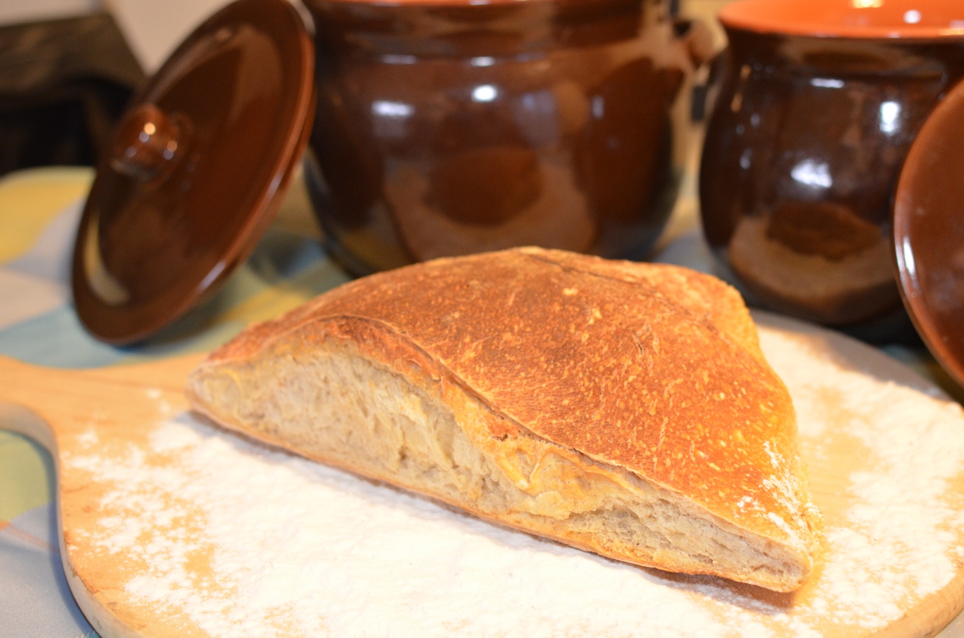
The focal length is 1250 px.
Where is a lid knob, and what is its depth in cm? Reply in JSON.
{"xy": [147, 143], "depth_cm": 57.5}
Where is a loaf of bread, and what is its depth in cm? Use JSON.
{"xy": [544, 403], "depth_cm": 43.1}
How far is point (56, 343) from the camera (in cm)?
61.2
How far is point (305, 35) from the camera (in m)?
0.562
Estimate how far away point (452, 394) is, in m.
0.442
